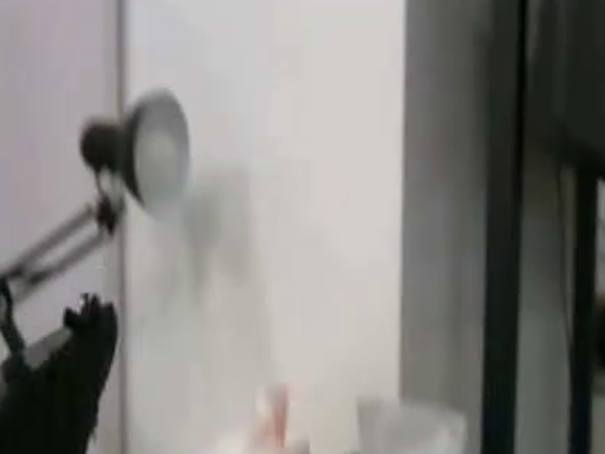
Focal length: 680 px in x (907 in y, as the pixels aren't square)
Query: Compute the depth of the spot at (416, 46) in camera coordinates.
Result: Roughly 91.0 centimetres.
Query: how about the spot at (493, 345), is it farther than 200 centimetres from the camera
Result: No.
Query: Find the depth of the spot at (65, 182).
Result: Roughly 125.0 centimetres.
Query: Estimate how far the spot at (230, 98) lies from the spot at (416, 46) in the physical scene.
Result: Roughly 30.4 centimetres.
